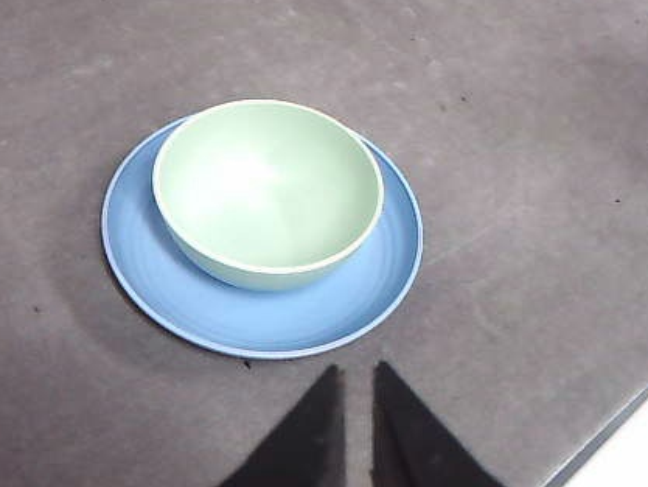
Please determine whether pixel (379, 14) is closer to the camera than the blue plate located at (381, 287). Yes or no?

No

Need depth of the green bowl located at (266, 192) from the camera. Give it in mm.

480mm

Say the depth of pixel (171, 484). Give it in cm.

37.0cm

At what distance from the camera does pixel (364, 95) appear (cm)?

56.7cm

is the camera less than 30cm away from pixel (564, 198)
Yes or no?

No

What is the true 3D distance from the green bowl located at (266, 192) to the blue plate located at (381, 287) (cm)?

10.4cm

